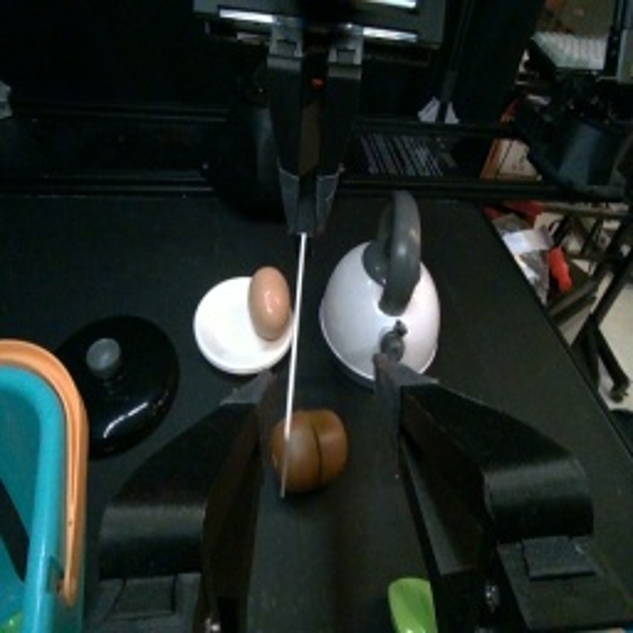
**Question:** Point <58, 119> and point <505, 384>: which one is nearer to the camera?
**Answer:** Point <505, 384>

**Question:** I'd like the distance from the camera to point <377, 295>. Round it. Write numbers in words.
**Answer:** Thirty-eight centimetres

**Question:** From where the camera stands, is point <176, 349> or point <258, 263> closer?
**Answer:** Point <176, 349>

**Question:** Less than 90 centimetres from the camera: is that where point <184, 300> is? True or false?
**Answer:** True

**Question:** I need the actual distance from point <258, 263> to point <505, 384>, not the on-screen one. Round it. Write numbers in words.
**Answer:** Thirty-two centimetres

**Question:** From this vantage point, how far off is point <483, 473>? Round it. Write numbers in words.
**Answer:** Seven centimetres

